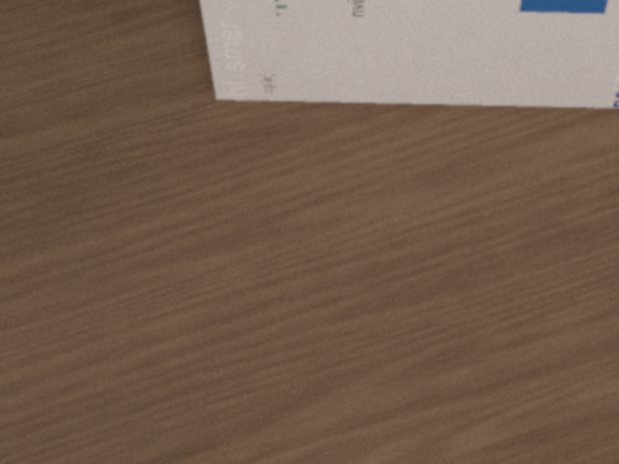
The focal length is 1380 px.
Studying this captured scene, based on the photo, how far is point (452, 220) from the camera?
0.362 m

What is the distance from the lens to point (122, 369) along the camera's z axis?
0.346 m

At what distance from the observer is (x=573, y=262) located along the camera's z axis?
1.165 feet

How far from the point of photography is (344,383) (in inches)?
13.46

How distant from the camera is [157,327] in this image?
35.1 centimetres

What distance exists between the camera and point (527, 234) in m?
0.359

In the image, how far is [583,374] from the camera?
1.117ft

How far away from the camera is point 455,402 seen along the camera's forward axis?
338mm
